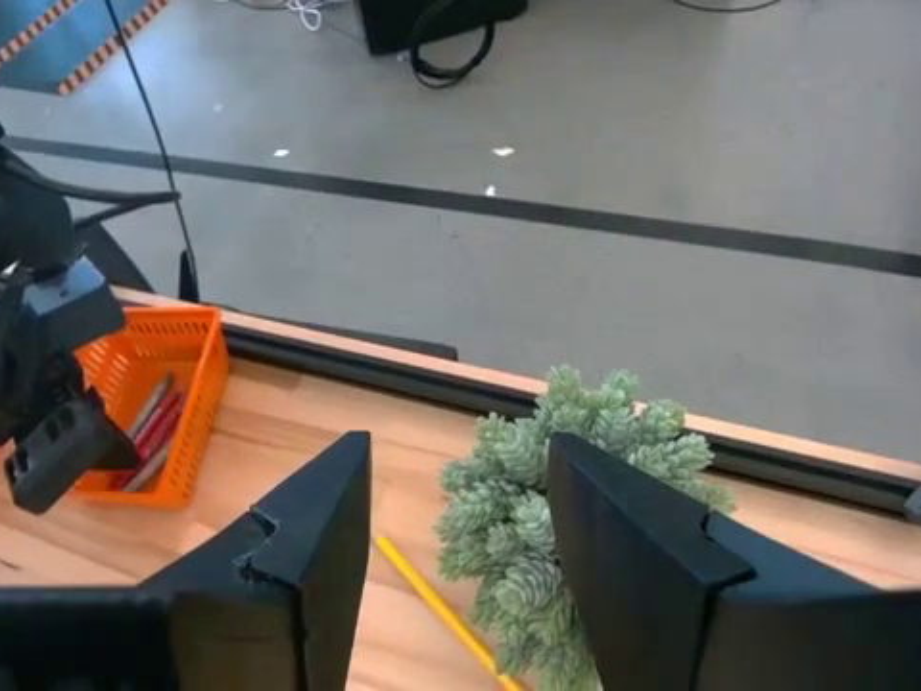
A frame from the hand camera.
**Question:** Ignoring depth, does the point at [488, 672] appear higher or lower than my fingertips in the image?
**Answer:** In the image, the point at [488, 672] appears lower than the fingertips.

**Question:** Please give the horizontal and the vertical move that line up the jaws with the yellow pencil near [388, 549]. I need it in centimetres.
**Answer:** Go 2.4 cm to the left and 20.7 cm down.

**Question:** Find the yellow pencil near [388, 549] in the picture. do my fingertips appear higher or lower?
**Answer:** In the picture, the fingertips appear higher than the yellow pencil near [388, 549].

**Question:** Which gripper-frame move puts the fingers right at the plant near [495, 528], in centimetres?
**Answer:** 3.0 cm to the right, 12.2 cm down and 14.3 cm forward.

